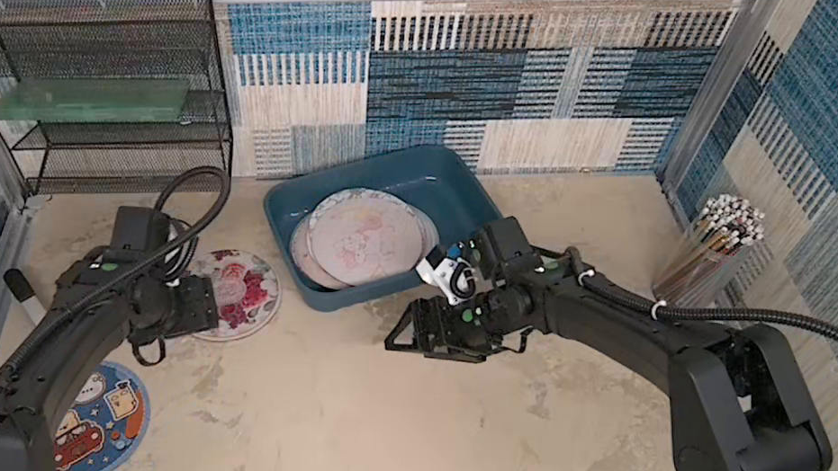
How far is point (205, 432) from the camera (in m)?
0.947
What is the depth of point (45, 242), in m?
1.180
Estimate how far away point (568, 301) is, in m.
0.664
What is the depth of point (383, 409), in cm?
95.2
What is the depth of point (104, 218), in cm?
118.6
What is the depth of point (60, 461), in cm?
91.2
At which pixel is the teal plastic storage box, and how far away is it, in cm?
(463, 208), 117.2 cm
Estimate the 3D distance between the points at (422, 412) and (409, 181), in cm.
43.5
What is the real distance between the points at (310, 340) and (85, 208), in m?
0.488
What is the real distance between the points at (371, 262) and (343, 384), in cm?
21.0
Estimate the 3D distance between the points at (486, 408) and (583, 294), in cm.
34.6
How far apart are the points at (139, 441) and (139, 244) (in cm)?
35.2
